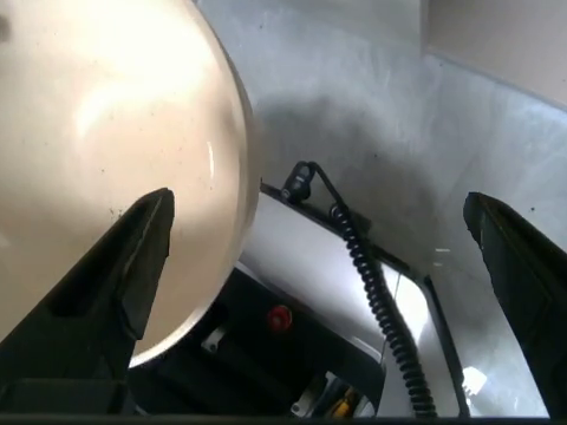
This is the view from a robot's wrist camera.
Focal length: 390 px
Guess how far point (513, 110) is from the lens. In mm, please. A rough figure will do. 537 mm.
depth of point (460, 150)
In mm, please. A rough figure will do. 573 mm.
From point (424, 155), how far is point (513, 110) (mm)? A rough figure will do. 134 mm.
